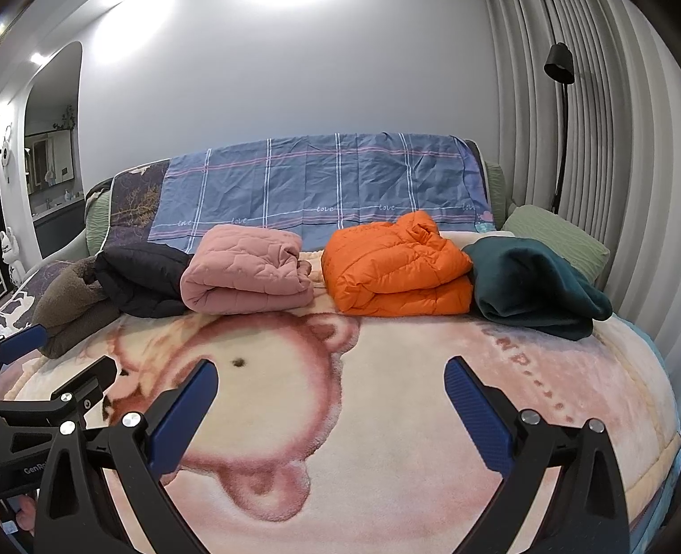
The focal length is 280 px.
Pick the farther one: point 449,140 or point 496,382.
Point 449,140

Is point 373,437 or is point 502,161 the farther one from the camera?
Point 502,161

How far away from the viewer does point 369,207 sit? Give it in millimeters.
About 1073 mm

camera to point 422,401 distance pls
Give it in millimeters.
About 262 mm

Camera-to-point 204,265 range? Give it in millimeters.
About 382 mm

